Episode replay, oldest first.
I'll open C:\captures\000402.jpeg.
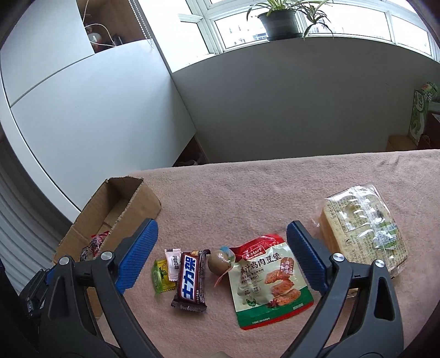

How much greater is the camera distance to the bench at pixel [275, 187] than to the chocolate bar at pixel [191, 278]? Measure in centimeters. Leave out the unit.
7.7
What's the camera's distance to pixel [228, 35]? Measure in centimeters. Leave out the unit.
101.5
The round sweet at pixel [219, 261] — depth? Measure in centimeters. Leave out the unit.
15.9
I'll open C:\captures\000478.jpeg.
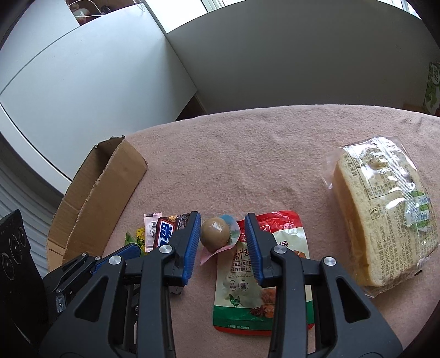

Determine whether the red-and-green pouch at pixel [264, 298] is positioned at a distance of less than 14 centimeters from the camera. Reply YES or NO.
YES
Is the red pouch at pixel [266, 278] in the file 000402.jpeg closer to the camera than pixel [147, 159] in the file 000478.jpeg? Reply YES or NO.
YES
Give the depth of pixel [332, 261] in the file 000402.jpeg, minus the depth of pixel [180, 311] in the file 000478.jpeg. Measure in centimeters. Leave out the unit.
-4.8
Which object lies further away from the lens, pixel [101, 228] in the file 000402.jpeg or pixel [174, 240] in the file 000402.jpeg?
pixel [101, 228] in the file 000402.jpeg
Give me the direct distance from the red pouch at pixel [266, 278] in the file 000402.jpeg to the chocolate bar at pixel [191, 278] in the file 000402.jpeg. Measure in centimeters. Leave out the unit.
8.0
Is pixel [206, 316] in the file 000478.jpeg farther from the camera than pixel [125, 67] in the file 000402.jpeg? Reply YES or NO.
NO
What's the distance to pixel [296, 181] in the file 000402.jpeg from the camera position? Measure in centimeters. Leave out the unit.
22.8
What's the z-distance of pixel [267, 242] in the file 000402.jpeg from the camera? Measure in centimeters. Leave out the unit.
17.3
